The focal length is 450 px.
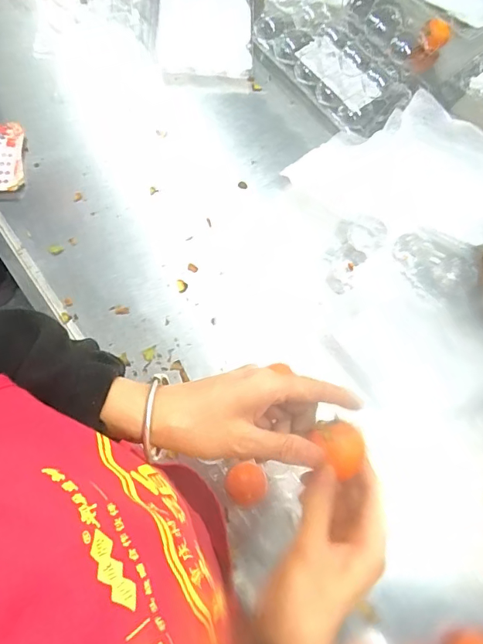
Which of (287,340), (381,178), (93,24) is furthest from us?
(93,24)

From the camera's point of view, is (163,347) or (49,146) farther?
(49,146)

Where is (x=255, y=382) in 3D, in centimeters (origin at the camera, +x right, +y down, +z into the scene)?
(1.0, 4.3, 33.1)

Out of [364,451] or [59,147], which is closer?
[364,451]

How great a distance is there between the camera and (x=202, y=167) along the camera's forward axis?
627 millimetres

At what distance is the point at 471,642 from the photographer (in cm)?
48.0

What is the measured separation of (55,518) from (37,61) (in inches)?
26.13

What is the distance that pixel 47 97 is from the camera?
0.639 metres

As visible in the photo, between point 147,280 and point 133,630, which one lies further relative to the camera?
point 147,280

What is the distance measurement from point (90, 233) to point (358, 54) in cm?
42.6

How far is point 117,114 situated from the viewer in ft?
2.107

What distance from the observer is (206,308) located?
576 millimetres

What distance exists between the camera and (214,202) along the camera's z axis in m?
0.614

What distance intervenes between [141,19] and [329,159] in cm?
37.7

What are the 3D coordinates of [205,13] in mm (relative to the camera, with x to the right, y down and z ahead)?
(-55, -475, 671)

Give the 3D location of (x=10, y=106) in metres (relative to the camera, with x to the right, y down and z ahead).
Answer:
(-0.340, -0.318, 0.643)

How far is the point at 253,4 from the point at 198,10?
0.295 feet

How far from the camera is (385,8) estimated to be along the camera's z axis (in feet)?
1.817

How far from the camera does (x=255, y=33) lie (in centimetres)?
65.8

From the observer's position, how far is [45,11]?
0.667 metres

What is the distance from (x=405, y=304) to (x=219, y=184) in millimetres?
297

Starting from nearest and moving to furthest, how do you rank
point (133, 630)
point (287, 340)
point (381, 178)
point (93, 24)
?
1. point (133, 630)
2. point (287, 340)
3. point (381, 178)
4. point (93, 24)

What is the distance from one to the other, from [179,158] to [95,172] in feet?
0.392
